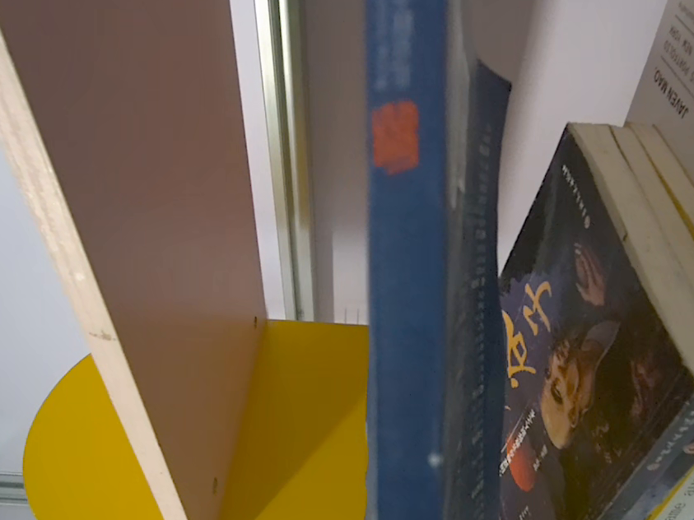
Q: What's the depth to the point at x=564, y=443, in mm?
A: The depth is 255 mm.
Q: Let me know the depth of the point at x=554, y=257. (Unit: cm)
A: Its depth is about 27.6 cm.
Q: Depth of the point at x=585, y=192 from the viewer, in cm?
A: That's 24.2 cm.
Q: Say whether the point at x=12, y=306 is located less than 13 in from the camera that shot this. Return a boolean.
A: false
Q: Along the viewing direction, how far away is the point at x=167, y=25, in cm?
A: Estimated at 24.4 cm.
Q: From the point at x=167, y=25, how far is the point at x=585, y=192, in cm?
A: The distance is about 18.6 cm.
